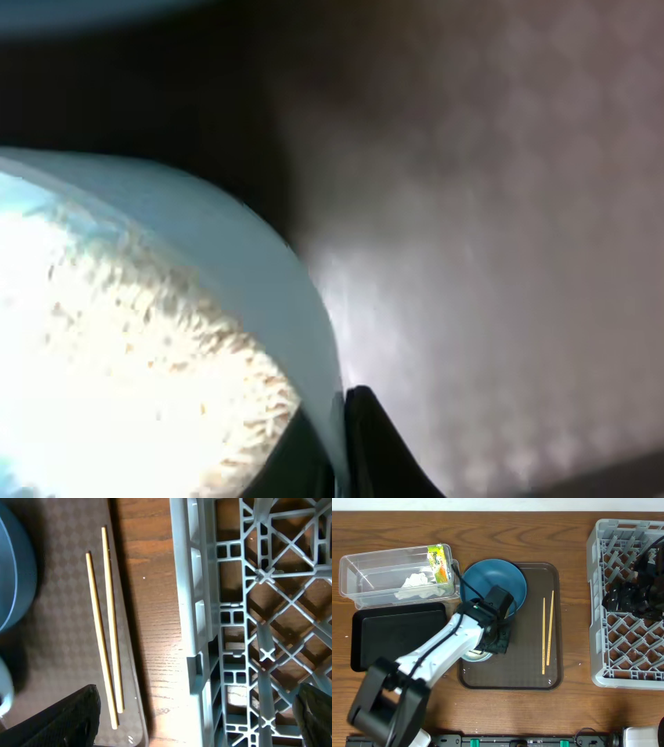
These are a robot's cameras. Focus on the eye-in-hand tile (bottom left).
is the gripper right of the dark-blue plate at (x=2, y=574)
Yep
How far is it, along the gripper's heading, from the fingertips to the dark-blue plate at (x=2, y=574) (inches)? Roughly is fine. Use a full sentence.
The gripper's remaining advance to be level with the dark-blue plate at (x=2, y=574) is 9in.
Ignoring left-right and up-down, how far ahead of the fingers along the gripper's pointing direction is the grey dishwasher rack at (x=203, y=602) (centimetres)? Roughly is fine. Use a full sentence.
The forward distance from the fingertips along the gripper's pointing direction to the grey dishwasher rack at (x=203, y=602) is 10cm.
